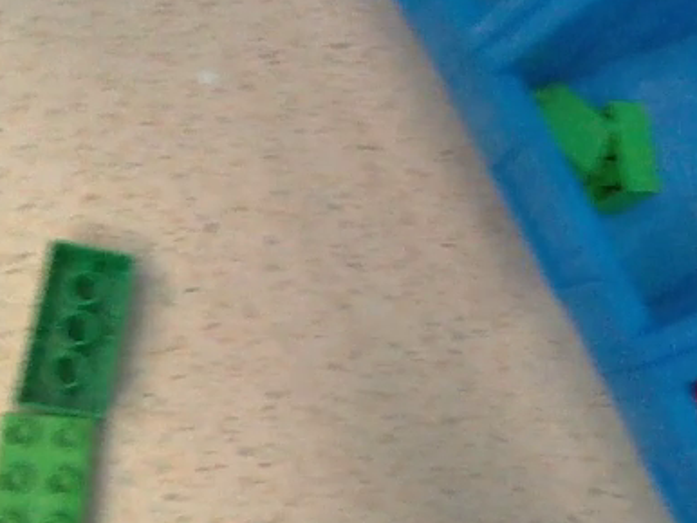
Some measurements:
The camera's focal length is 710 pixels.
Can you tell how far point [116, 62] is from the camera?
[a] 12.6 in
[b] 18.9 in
a
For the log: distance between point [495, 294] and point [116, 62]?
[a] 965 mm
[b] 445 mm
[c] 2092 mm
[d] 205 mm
d
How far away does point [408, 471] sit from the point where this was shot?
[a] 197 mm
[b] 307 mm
b
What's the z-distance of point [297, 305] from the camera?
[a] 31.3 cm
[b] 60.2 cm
a
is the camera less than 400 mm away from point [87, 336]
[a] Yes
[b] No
a
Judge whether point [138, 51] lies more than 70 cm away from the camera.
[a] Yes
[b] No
b
